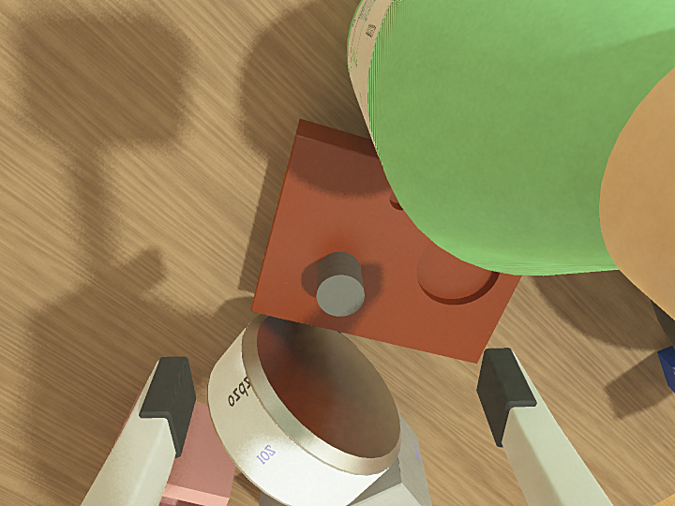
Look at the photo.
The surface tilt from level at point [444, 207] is 60 degrees.
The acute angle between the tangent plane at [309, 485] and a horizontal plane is 4 degrees.
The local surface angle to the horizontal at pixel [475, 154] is 60 degrees.
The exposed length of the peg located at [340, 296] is 0.8 inches.
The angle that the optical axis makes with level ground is 64 degrees.
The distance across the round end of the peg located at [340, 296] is 0.7 inches.
